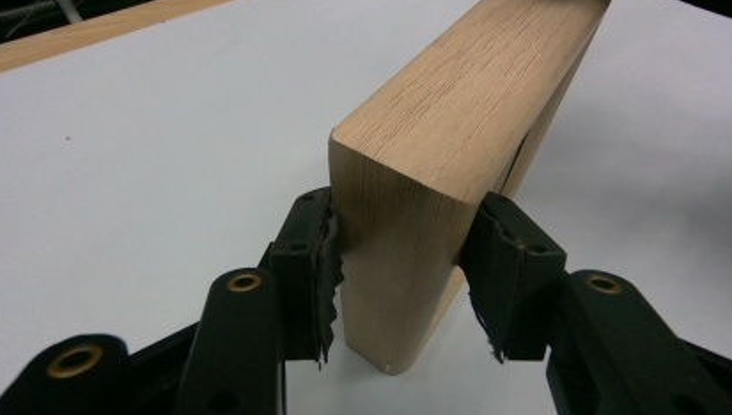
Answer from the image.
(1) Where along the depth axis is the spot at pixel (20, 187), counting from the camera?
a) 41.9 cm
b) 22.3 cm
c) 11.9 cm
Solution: b
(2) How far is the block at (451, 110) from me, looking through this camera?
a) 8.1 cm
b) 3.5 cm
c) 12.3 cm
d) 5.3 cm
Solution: a
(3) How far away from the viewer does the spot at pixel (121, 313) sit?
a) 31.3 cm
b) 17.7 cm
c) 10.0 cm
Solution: b
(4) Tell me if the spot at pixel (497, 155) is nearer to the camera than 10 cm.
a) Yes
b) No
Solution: a
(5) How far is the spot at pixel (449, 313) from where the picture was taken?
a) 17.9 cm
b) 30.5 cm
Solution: a
